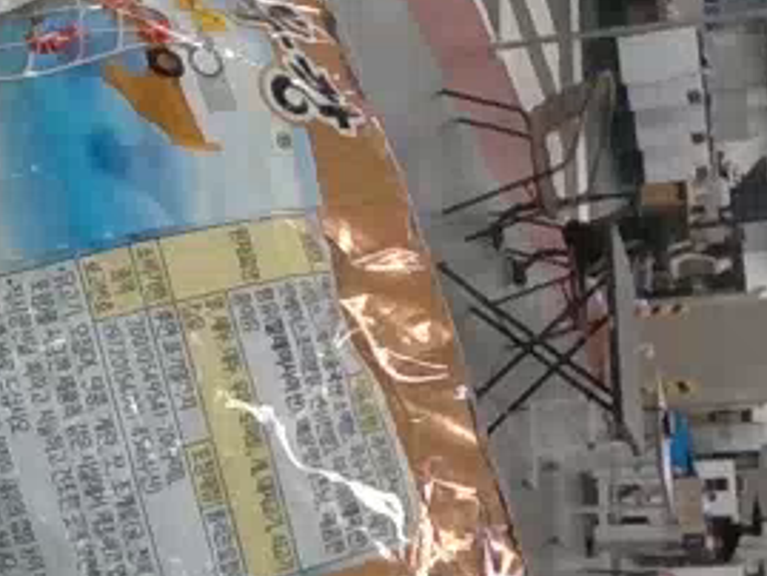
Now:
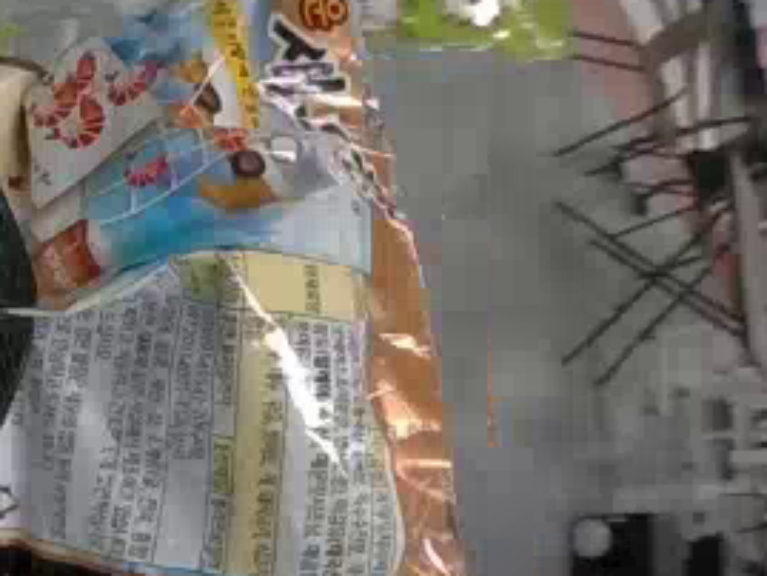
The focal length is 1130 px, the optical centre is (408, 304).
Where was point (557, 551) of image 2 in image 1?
out of view
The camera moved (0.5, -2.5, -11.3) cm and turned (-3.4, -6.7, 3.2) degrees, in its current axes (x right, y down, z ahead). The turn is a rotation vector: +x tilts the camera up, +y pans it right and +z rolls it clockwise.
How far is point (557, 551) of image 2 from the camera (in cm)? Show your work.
In image 1: out of view, so can't triangulate
Estimated depth: about 390.4 cm
